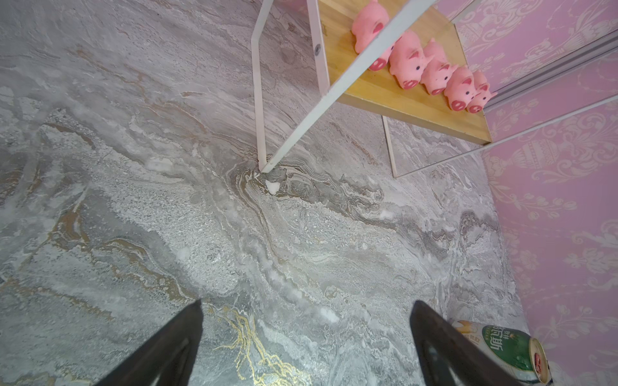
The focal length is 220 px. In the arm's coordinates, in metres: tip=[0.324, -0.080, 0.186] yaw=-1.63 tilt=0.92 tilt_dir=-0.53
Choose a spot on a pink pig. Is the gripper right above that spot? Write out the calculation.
Pink pig: pixel (438, 71)
Where the gripper would land: (224, 285)
Error right in the picture ≈ 0.148 m
Error up in the picture ≈ 0.192 m
Picture right, in the arm's axes = (cos(yaw), sin(yaw)) = (cos(-1.63), sin(-1.63)) = (-0.059, -0.998)
Picture up, in the arm's axes = (-sin(yaw), cos(yaw)) = (0.998, -0.059)
Move = error right * picture right + error up * picture up = 0.148 * (-0.059, -0.998) + 0.192 * (0.998, -0.059) = (0.183, -0.159) m
Goal = tip + move = (0.324, -0.080) + (0.183, -0.159) = (0.507, -0.239) m
Length of the move = sqrt(0.183^2 + (-0.159)^2) = 0.242 m
Lined up (within 0.02 m)? 0.242 >= 0.02, so no
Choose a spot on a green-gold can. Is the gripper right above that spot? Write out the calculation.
Green-gold can: pixel (507, 344)
Where the gripper would land: (224, 285)
Error right in the picture ≈ 0.412 m
Error up in the picture ≈ -0.091 m
Picture right, in the arm's axes = (cos(yaw), sin(yaw)) = (cos(-1.63), sin(-1.63)) = (-0.059, -0.998)
Picture up, in the arm's axes = (-sin(yaw), cos(yaw)) = (0.998, -0.059)
Move = error right * picture right + error up * picture up = 0.412 * (-0.059, -0.998) + (-0.091) * (0.998, -0.059) = (-0.115, -0.406) m
Goal = tip + move = (0.324, -0.080) + (-0.115, -0.406) = (0.209, -0.486) m
Length of the move = sqrt((-0.115)^2 + (-0.406)^2) = 0.422 m
Lined up (within 0.02 m)? 0.422 >= 0.02, so no
